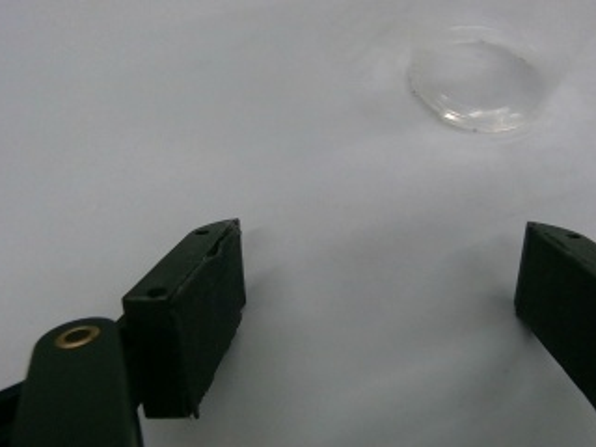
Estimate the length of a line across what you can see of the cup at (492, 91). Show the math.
Real size ≈ 5.4 cm
Edge pixels: (416, 43), (535, 119)
Size in pixels = √((535 − 416)² + (119 − 43)²) = 141 px
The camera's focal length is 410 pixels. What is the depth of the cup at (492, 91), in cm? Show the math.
Depth = focal length × real size / size in pixels = 410 × 5.4 / 141 = 15.7 cm
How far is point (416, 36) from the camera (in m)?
0.160
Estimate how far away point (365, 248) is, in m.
0.114
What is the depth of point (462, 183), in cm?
12.5
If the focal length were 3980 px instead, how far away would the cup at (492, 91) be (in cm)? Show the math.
Depth = focal length × real size / size in pixels = 3980 × 5.4 / 141 = 152.4 cm
